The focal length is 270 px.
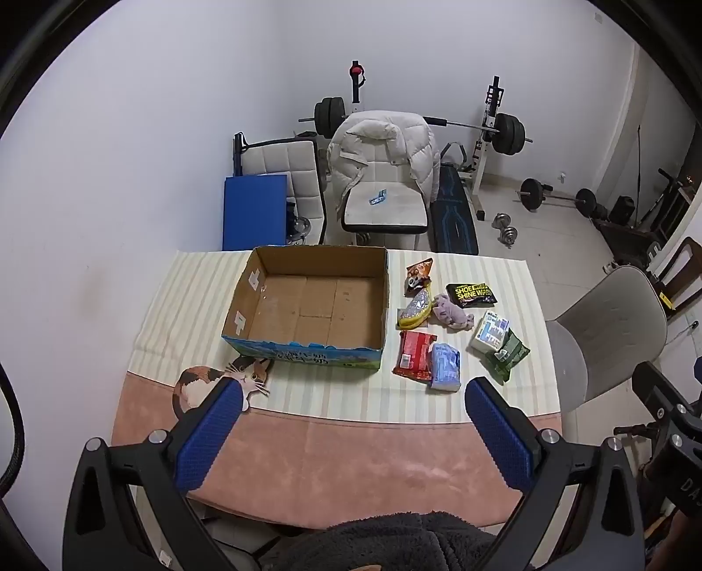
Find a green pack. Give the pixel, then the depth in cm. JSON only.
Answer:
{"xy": [507, 353], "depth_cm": 51.5}

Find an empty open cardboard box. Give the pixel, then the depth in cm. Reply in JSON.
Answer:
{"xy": [307, 307], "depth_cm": 64.9}

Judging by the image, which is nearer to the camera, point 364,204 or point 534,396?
point 534,396

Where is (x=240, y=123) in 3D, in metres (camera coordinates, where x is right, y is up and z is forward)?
(-0.554, 0.856, 1.027)

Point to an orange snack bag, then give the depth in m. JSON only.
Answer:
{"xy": [419, 272], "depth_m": 0.648}

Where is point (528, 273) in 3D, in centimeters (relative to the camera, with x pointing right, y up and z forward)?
(52.8, 7.3, 68.1)

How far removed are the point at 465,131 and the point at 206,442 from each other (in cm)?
242.0

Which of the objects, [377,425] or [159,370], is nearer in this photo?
[377,425]

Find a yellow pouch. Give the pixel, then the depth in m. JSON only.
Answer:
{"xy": [414, 309], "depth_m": 0.600}

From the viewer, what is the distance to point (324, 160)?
1.823m

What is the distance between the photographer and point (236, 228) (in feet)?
3.530

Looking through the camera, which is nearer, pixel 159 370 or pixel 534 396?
pixel 534 396

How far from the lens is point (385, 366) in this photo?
56.5 cm

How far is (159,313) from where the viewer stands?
0.666 metres

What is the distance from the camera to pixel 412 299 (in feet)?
2.151

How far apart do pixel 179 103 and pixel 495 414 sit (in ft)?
3.657

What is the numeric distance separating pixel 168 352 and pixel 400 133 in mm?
1390

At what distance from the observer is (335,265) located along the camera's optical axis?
0.662m

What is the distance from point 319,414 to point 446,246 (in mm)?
1370

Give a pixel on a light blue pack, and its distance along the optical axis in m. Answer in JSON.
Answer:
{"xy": [445, 366], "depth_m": 0.512}

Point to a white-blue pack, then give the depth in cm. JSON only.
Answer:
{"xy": [489, 331], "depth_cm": 54.9}

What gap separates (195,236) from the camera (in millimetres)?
894

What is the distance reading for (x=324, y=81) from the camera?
155.8 cm
